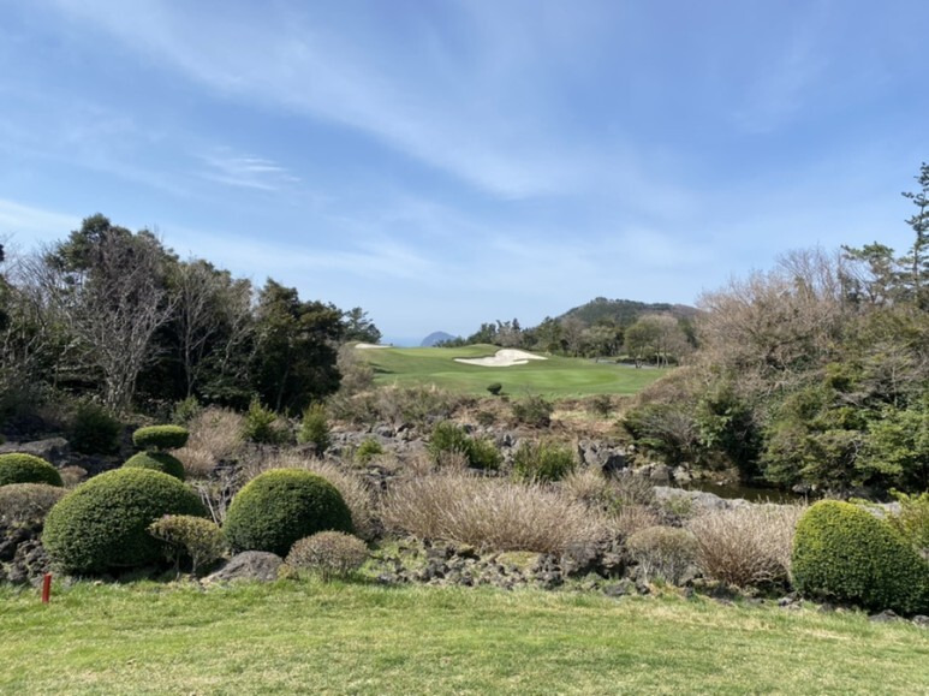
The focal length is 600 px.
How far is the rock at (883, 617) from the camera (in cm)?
627.3
